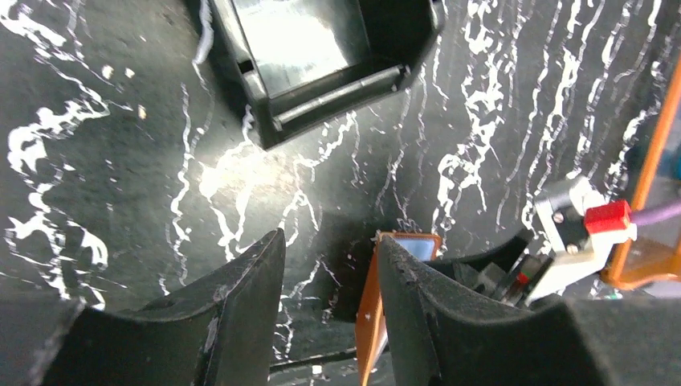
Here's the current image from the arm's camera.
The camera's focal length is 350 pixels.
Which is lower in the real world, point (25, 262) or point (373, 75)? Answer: point (25, 262)
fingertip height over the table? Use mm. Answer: ~133 millimetres
